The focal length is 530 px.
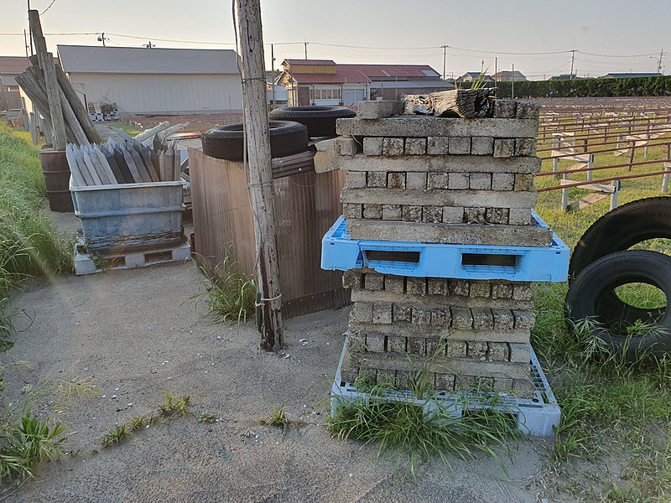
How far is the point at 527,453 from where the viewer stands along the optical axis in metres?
3.08

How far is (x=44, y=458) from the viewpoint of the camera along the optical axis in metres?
3.05

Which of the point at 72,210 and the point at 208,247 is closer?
the point at 208,247

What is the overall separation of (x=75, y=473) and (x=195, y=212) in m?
4.14

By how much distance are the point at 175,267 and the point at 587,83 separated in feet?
147

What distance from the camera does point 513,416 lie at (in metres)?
3.22

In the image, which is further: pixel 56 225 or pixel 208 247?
pixel 56 225

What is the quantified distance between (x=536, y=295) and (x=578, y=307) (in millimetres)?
907

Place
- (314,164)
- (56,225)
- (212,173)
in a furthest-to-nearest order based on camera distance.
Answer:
(56,225), (212,173), (314,164)

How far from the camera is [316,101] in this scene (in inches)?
1785

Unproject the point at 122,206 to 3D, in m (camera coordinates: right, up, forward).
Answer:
(-2.68, 0.57, 6.68)

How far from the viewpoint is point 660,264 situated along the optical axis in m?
3.86

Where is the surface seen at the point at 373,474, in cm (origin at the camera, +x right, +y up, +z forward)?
(21, -123, 292)

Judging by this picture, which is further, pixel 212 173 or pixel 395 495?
pixel 212 173

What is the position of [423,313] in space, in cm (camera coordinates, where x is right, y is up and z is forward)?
(53, -38, 321)

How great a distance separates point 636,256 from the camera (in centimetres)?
395

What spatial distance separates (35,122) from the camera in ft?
68.1

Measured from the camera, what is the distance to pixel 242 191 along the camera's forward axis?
4973 mm

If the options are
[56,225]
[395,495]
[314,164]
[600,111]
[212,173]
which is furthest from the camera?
[600,111]

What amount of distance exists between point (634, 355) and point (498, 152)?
6.20ft

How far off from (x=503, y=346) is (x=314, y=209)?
2.39m

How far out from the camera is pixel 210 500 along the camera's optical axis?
2.76 m

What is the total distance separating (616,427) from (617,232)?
2.03 m
